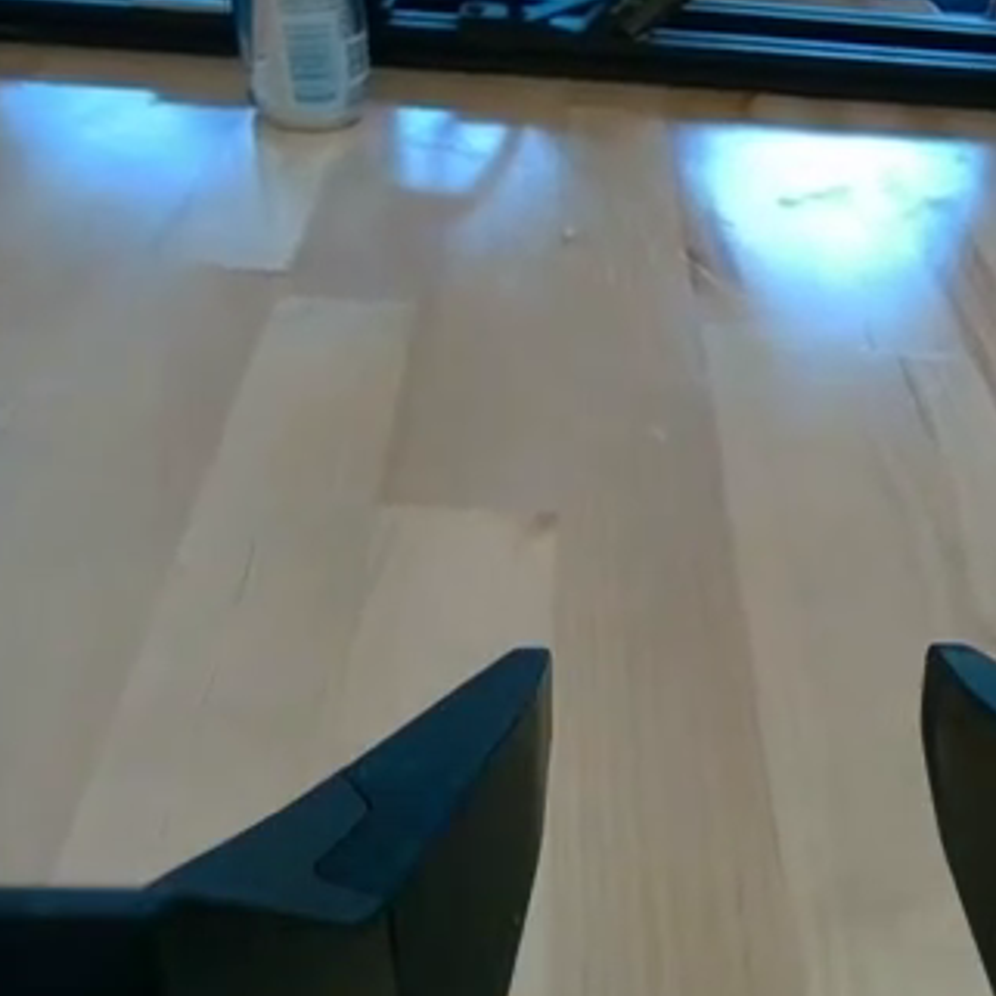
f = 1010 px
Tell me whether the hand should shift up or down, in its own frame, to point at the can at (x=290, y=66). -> Up.
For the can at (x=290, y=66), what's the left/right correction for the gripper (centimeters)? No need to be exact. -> 15 cm to the left.
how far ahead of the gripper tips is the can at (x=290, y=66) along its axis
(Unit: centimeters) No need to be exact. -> 34 cm.
